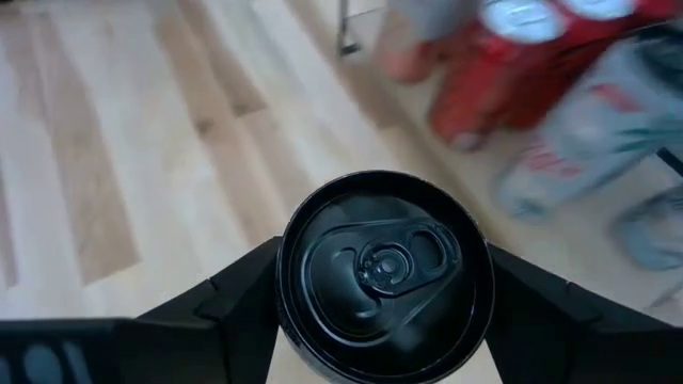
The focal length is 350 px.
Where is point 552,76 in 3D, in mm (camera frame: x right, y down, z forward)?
(164, -94, 273)

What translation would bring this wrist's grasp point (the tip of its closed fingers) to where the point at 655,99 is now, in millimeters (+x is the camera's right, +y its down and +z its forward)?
(145, -66, 63)

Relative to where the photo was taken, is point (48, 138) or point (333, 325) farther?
point (48, 138)

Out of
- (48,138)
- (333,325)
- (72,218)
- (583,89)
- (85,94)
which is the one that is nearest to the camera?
(333,325)

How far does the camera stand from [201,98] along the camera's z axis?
392mm

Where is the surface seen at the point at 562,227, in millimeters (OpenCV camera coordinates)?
(194, 30, 306)

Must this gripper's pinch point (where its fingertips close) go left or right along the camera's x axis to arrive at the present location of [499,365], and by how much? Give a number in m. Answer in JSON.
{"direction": "right", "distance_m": 0.028}

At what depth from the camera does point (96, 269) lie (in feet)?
0.98

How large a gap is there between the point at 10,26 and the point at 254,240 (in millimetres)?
410

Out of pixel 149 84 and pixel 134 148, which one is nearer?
pixel 134 148

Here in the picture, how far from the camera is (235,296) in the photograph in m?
0.07

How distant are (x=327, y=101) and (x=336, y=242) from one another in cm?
33.7

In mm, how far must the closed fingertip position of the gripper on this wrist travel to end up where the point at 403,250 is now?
17

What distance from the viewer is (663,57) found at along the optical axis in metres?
0.18

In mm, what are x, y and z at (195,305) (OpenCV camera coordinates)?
(-28, 21, 64)

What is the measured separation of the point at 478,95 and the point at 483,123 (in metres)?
0.03

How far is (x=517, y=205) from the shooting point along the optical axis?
29.2 cm

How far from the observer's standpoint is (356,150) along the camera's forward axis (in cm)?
37.9

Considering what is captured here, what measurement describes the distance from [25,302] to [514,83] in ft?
1.38

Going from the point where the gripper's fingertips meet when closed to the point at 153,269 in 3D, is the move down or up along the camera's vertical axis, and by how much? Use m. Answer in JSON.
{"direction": "down", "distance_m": 0.047}

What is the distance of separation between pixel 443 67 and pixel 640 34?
0.20m

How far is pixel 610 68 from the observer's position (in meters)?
0.19

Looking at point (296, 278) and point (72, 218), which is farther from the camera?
point (72, 218)

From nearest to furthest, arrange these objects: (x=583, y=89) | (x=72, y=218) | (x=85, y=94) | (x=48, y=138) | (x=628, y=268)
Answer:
(x=583, y=89) → (x=628, y=268) → (x=72, y=218) → (x=48, y=138) → (x=85, y=94)

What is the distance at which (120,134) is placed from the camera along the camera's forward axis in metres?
0.36

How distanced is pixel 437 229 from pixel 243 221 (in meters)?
0.26

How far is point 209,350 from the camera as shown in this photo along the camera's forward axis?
2.22 inches
